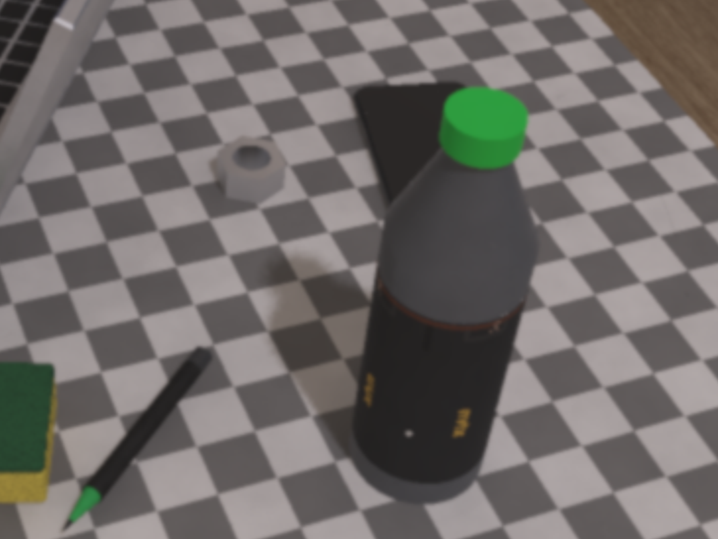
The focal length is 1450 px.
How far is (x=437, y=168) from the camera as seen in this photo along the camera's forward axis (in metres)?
0.534

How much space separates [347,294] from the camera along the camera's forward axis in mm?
721

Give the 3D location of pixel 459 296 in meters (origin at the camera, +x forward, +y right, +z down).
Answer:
(0.543, 0.037, 0.010)

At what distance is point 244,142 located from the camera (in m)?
0.769

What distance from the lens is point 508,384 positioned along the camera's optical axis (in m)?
0.689

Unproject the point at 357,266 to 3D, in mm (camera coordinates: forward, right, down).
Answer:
(735, -1, -1)

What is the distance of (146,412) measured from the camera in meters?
0.642

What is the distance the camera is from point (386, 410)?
1.969ft

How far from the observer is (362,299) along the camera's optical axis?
2.358 feet

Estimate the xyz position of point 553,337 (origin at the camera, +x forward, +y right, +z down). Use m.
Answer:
(0.714, 0.095, 0.033)

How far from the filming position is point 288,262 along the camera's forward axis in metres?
0.732

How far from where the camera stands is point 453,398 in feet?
1.916
